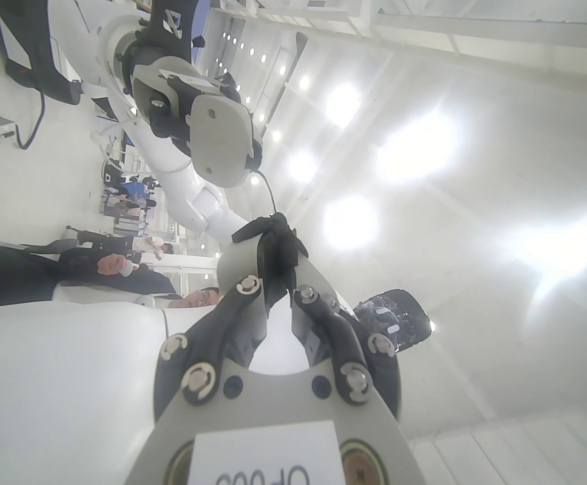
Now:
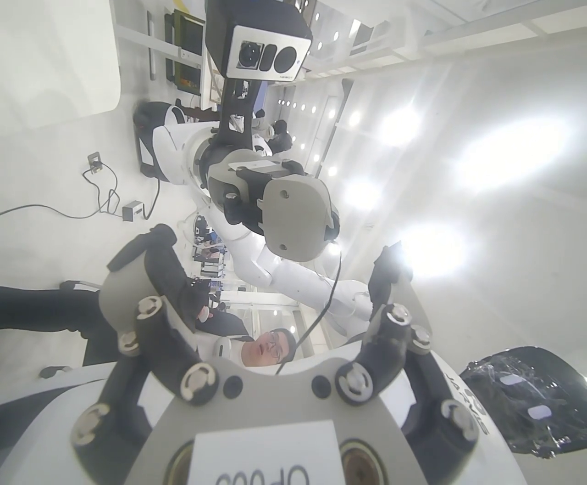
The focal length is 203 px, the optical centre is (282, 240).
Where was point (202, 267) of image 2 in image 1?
[116, 224]
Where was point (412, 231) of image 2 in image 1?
[338, 207]
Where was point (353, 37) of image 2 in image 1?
out of view
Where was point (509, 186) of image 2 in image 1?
[411, 178]
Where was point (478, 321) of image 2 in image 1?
[372, 282]
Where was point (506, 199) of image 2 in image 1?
[407, 188]
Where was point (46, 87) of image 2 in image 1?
out of view
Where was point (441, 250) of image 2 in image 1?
[357, 226]
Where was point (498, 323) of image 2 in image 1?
[384, 283]
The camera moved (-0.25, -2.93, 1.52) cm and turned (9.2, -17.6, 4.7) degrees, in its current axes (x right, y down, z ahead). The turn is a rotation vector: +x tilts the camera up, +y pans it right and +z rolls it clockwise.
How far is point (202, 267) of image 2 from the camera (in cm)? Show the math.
Match in image 1: (116, 224)
Lens distortion: small
With the camera's turn undone = (116, 224) rotated by (-9.2, 17.6, -4.7) degrees = (201, 266)
Disparity in x = 201 - 202 = -1 px, too small to triangulate
Depth ~ 525.6 cm
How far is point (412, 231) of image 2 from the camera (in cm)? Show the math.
Match in image 1: (338, 207)
Lens distortion: small
With the camera's turn undone = (338, 207) rotated by (-9.2, 17.6, -4.7) degrees = (410, 230)
Disparity in x = 410 - 412 = -2 px, too small to triangulate
Depth ~ 454.1 cm
